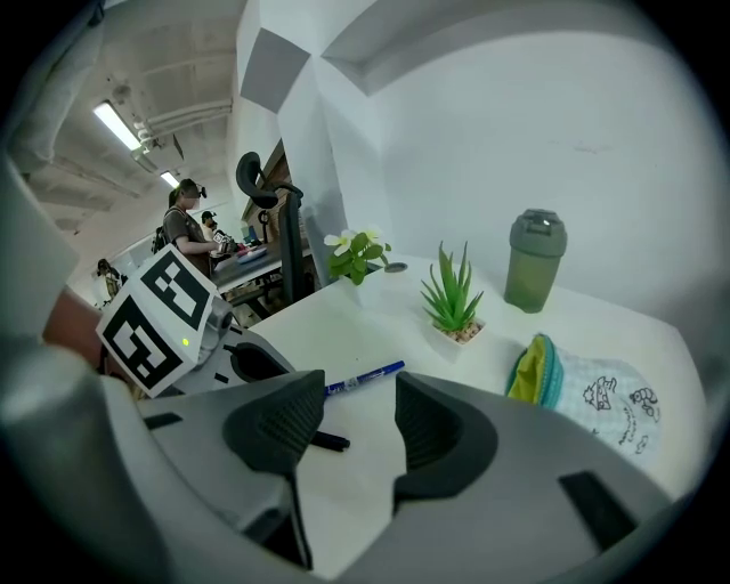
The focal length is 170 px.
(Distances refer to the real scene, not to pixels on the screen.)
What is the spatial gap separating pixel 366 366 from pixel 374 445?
0.094 meters

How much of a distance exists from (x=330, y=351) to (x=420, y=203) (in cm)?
50.3

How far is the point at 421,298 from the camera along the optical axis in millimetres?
315

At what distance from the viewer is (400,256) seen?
53.6cm

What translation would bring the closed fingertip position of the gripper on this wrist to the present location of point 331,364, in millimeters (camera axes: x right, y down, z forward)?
(-36, 52, 113)

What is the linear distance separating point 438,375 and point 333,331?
6.84 inches

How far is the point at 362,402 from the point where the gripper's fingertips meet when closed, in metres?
0.093

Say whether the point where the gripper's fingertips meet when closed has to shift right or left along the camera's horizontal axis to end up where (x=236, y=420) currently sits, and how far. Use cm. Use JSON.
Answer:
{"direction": "left", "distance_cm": 3.7}

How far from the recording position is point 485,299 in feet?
0.891

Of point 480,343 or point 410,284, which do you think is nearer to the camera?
point 480,343

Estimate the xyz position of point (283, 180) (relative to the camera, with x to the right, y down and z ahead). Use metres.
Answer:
(-0.668, -0.892, 1.232)

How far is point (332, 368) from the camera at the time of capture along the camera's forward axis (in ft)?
0.695

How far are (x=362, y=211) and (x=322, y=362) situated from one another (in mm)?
474

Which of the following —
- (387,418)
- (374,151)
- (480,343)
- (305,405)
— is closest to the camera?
(305,405)

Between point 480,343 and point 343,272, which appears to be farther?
point 343,272

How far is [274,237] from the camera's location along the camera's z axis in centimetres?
210.0

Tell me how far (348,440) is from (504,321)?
26.3 centimetres

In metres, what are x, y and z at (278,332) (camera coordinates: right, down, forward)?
(-0.160, 0.086, 0.302)

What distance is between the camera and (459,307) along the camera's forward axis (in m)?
0.156

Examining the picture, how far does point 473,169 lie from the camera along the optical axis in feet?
1.115

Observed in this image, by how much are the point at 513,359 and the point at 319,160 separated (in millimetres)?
681

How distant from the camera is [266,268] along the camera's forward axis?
0.953 m

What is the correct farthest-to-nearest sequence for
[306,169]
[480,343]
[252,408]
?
[306,169]
[480,343]
[252,408]

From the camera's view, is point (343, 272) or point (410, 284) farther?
point (410, 284)

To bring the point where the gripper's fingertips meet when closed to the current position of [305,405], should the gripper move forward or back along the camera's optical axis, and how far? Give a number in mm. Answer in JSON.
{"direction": "back", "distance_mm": 28}

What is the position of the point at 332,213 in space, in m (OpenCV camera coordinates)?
(-0.107, -0.254, 0.563)

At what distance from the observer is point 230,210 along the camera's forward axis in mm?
3404
